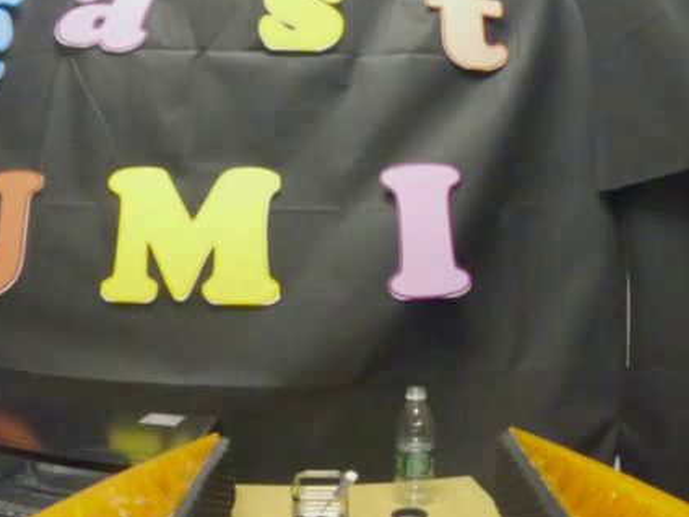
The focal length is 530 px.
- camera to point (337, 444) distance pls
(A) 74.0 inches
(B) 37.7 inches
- (B)
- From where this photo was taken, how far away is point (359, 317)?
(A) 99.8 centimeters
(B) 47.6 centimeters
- (A)
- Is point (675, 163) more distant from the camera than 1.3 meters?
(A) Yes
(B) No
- (B)
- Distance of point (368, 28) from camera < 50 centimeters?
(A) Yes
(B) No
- (B)
